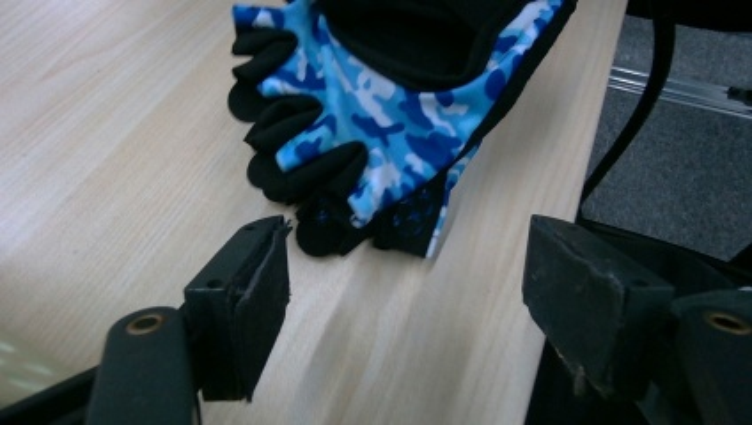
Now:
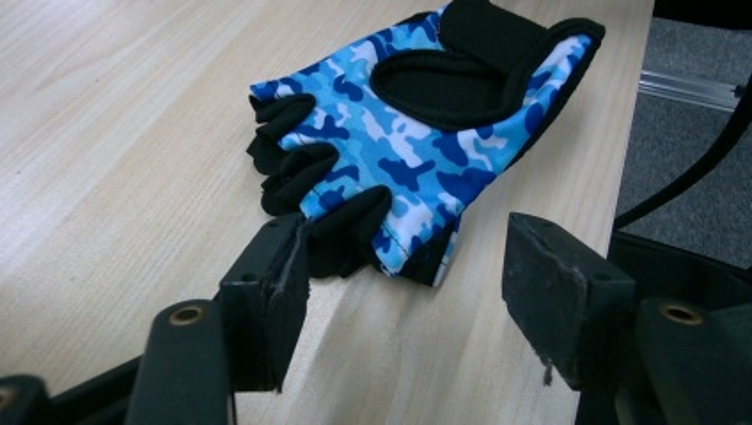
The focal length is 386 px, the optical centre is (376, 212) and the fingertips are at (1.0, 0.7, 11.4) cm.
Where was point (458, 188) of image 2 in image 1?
[426, 152]
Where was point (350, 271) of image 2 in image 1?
[351, 247]
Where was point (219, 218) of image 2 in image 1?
[212, 197]
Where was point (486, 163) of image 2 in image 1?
[450, 129]
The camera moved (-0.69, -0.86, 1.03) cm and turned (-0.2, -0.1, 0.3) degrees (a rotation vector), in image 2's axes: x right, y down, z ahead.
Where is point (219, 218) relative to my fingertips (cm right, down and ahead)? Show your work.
Same point in image 1: (212, 197)
Lens distortion: small
With the camera's turn undone = (212, 197) rotated by (0.2, 0.1, -0.3) degrees = (213, 197)
Parallax in y = 197 - 218 = -21 px
Pixels from centre = 197 - 212 = -15 px
Depth = (focal length × move down - pixels from centre × move ahead) / parallax = (386 × (-0.86) - (-15) × 1.03) / (-21) = (-331.96 - (-15.45)) / (-21) = -316.51 / (-21) = 15.1 cm
Right of the camera = (x - centre x) × depth / focal length = (219 - 376) × 15.1 / 386 = -6.1 cm
Down from the camera = (y - centre y) × depth / focal length = (218 - 212) × 15.1 / 386 = 0.2 cm
From the fingertips = (right, down, depth) - fingertips = (-6.1, 0.2, 15.1) - (1.0, 0.7, 11.4) = (-7.1, -0.5, 3.7) cm
If I closed now, would that point be between the fingertips? no
